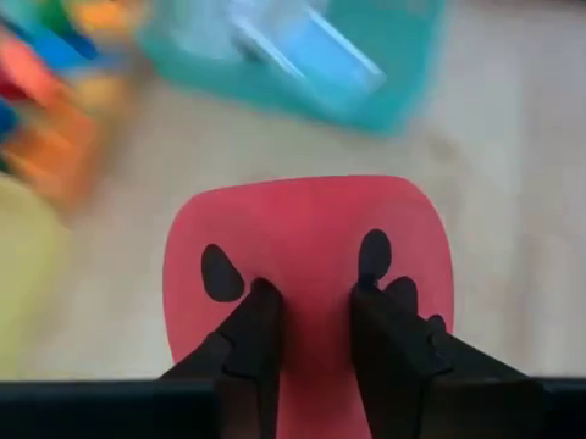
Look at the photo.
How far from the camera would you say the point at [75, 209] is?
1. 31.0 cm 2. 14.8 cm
1
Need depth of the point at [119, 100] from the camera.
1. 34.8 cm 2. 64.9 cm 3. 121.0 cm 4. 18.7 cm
1
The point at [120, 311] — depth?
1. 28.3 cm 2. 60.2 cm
1
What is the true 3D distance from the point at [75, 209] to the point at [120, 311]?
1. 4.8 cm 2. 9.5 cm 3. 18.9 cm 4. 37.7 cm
2
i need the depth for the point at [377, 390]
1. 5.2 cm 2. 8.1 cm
2
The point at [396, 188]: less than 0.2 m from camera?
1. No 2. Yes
2
